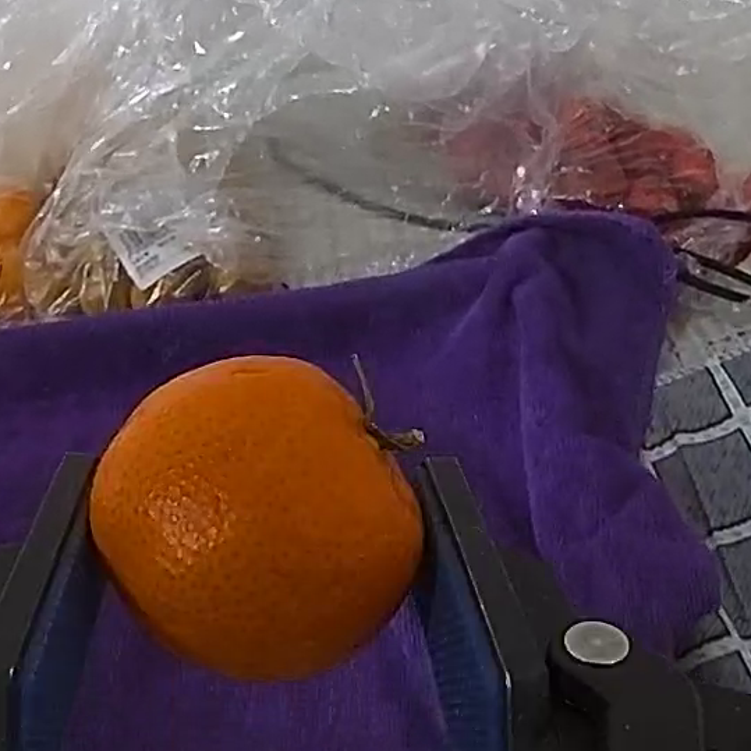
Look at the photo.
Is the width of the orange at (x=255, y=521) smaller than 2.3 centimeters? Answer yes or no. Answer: no
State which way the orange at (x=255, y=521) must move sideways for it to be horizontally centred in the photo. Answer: right
